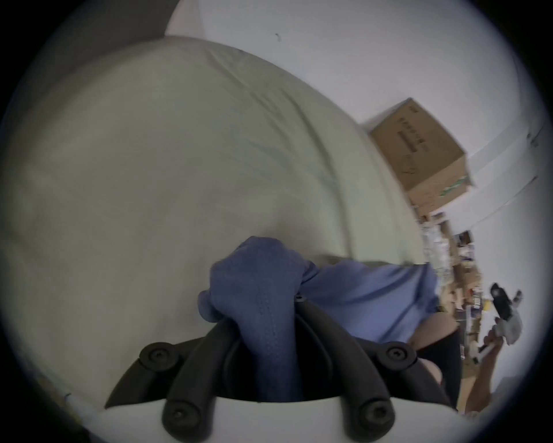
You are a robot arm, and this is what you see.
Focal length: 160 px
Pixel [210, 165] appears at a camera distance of 168 mm.
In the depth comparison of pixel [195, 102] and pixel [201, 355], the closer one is pixel [201, 355].
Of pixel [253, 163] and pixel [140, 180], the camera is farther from pixel [253, 163].
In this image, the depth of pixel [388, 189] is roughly 521 mm.
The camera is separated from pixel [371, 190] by 390 mm.
